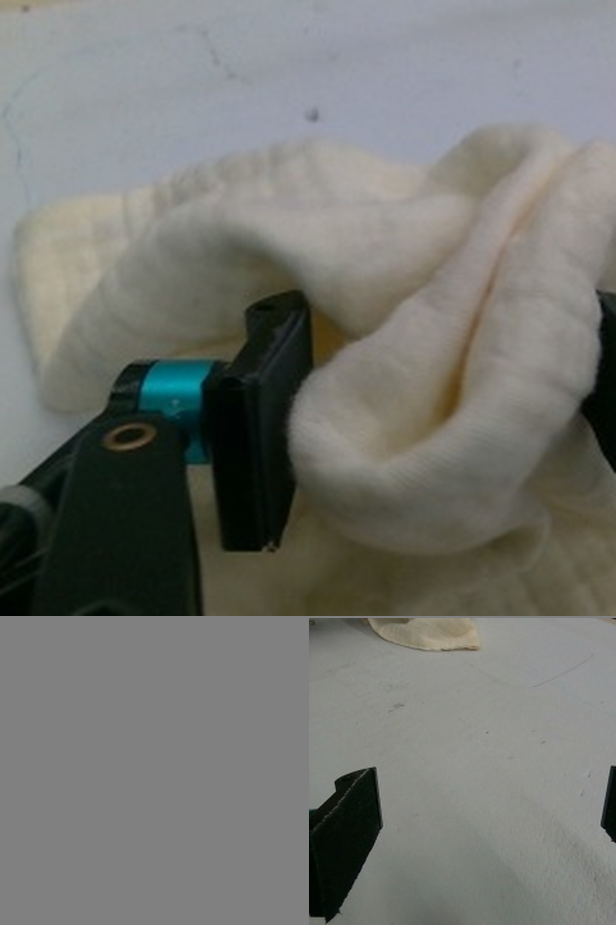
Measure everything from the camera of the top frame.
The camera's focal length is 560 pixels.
Question: how far away is the cloth at pixel (430, 258) from the spot at pixel (225, 398)
(Unit: centimetres) Answer in JSON.
Answer: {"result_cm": 4.6}

Question: Which of the spot at pixel (225, 398) and the spot at pixel (386, 266) is at the front, depth-wise? Answer in JSON.
Answer: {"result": "spot at pixel (225, 398)"}

Question: Please report the distance between the lens and the cloth at pixel (430, 258). (Unit: centimetres) Answer in JSON.
Answer: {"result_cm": 9.8}

Question: Which of the spot at pixel (327, 72) and the spot at pixel (37, 378) is the camera farther from? Answer in JSON.
Answer: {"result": "spot at pixel (327, 72)"}

